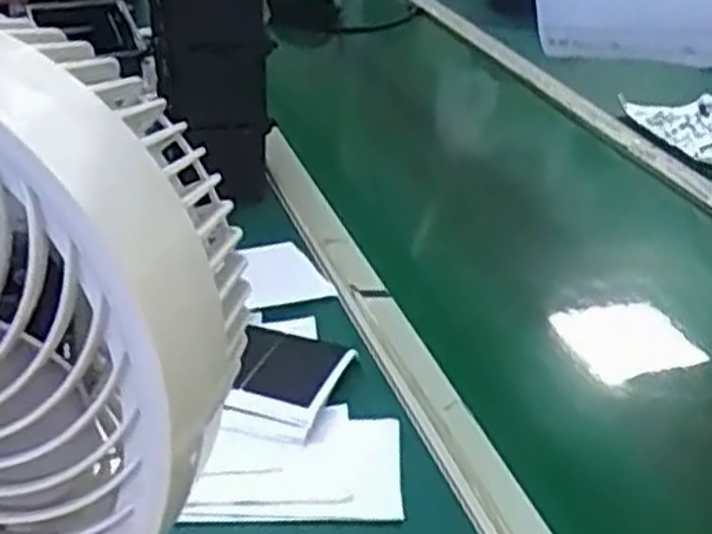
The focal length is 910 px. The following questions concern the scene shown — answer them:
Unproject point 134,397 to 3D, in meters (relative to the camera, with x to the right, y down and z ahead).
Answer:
(-0.065, 0.038, 0.268)

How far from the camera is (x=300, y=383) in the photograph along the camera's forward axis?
0.627 m

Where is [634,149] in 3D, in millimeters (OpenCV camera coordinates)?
(344, -146, 1111)

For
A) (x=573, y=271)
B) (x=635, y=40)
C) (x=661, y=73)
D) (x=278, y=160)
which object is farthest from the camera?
(x=573, y=271)

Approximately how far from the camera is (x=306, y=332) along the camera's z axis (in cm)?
70.2

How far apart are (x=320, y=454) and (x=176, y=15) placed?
1.595 ft

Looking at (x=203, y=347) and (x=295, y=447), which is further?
(x=295, y=447)

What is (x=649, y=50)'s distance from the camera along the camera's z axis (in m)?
0.425

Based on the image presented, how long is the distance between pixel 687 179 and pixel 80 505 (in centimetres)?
90.9

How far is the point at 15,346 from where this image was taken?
27.2cm

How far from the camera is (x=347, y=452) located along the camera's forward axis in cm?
59.4

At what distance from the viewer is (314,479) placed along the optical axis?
1.881 ft

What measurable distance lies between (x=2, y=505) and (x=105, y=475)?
0.036m

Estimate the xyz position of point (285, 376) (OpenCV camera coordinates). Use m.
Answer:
(-0.049, 0.077, 0.637)

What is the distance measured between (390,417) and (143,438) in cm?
36.5

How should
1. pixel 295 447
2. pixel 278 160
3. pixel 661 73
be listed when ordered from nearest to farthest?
pixel 295 447 → pixel 278 160 → pixel 661 73

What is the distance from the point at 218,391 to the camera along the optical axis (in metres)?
0.350

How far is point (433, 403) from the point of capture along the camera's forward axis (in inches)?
25.22

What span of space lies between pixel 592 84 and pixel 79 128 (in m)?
1.463

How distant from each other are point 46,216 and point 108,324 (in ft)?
0.114

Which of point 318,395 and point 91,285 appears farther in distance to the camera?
point 318,395

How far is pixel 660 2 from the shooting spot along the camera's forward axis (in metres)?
0.405
